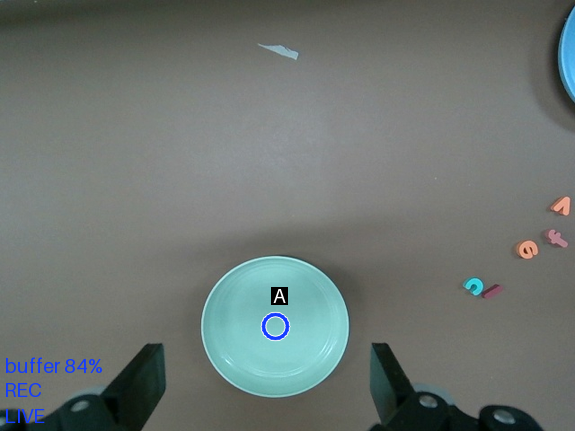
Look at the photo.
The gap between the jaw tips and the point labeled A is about 13.1 inches.
